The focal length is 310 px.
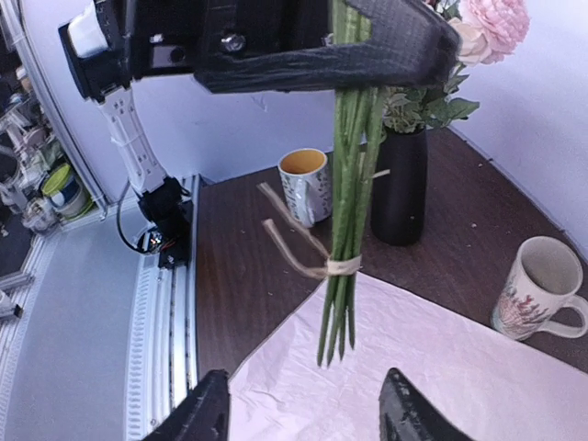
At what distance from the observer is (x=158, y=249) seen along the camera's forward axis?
0.60 metres

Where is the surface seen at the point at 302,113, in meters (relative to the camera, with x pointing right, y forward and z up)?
(0.010, 0.745, 0.260)

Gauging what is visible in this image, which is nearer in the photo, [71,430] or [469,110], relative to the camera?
[469,110]

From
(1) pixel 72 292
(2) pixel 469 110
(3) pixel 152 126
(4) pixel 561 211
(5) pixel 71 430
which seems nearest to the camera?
(2) pixel 469 110

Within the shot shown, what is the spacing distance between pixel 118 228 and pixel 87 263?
11.8 cm

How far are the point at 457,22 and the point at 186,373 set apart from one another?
1.793 ft

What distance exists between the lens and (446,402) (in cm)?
31.8

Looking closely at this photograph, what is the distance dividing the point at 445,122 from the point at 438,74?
0.32m

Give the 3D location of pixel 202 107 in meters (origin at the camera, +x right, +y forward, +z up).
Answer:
(-0.231, 0.693, 0.267)

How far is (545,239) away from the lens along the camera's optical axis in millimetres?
310

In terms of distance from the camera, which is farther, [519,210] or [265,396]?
[519,210]

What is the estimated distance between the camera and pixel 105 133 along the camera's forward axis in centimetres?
65.6

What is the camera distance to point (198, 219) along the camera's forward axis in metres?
0.67

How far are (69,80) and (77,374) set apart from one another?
25.15 inches

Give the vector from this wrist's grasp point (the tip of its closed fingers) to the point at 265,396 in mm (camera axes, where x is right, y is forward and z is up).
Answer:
(-44, 269, -178)

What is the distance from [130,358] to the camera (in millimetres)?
431

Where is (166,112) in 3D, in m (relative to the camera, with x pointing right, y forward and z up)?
(-0.321, 0.683, 0.257)

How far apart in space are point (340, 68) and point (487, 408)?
16.84 inches

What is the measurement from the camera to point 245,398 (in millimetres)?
361

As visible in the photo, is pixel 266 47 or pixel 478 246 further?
pixel 478 246

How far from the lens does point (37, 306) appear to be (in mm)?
538

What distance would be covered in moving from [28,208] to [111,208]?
29.6 cm

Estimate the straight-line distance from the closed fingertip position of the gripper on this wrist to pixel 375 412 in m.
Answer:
0.32

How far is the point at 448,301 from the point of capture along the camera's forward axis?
1.399 ft

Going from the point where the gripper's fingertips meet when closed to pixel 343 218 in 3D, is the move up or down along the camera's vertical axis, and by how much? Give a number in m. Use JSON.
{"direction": "up", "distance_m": 0.055}

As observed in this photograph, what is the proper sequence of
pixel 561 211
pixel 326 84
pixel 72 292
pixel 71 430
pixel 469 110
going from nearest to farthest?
pixel 326 84, pixel 469 110, pixel 71 430, pixel 561 211, pixel 72 292

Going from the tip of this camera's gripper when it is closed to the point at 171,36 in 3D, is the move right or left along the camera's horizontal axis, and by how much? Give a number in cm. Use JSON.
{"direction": "left", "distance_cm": 5.0}
